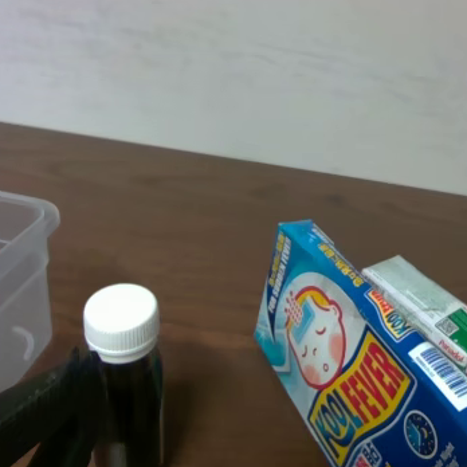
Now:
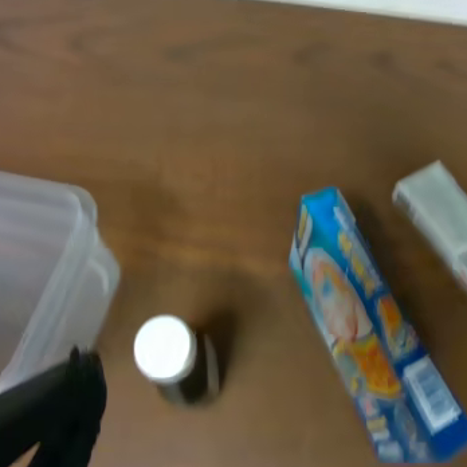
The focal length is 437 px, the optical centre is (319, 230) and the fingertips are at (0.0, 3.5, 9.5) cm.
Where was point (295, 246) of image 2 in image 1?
[266, 302]
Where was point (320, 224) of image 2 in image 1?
[297, 241]
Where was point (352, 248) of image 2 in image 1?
[334, 255]
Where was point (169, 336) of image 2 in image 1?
[129, 297]
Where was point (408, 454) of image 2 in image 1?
out of view
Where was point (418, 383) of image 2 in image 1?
[427, 364]
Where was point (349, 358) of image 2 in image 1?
[335, 404]
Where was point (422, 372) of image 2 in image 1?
[429, 352]
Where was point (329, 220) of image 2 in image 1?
[307, 237]
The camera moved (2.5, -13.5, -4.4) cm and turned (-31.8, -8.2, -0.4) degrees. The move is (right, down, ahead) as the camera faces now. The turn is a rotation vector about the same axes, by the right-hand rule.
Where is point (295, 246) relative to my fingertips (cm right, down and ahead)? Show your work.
Same point in image 1: (266, 302)
Lens distortion: small
With the camera's turn undone = (266, 302) rotated by (31.8, 8.2, 0.4) degrees = (329, 49)
Parallax in y = 49 − 246 = -197 px
Pixels from centre = 49 − 230 = -181 px
Depth = (focal length × move down − pixels from centre × move ahead) / parallax = (437 × (-13.5) − (-181) × (-4.4)) / (-197) = (-5899.5 − 796.4) / (-197) = -6695.9 / (-197) = 34.0 cm
Right of the camera = (x − centre x) × depth / focal length = (295 − 319) × 34.0 / 437 = -1.9 cm
Down from the camera = (y − centre y) × depth / focal length = (246 − 230) × 34.0 / 437 = 1.2 cm
Offset = (right, down, depth) − fingertips = (-1.9, 1.2, 34.0) − (0.0, 3.5, 9.5) = (-1.9, -2.3, 24.5) cm
Between the fingers? no
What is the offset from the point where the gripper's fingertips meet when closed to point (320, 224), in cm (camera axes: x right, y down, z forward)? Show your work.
Same point in image 1: (297, 241)
Lens distortion: small
With the camera's turn undone = (297, 241) rotated by (31.8, 8.2, 0.4) degrees = (364, -27)
Parallax in y = -27 − 224 = -251 px
Pixels from centre = -27 − 230 = -257 px
Depth = (focal length × move down − pixels from centre × move ahead) / parallax = (437 × (-13.5) − (-257) × (-4.4)) / (-251) = (-5899.5 − 1130.8) / (-251) = -7030.3 / (-251) = 28.0 cm
Right of the camera = (x − centre x) × depth / focal length = (320 − 319) × 28.0 / 437 = 0.1 cm
Down from the camera = (y − centre y) × depth / focal length = (224 − 230) × 28.0 / 437 = -0.4 cm
Offset = (right, down, depth) − fingertips = (0.1, -0.4, 28.0) − (0.0, 3.5, 9.5) = (0.1, -3.9, 18.5) cm
Between the fingers? no
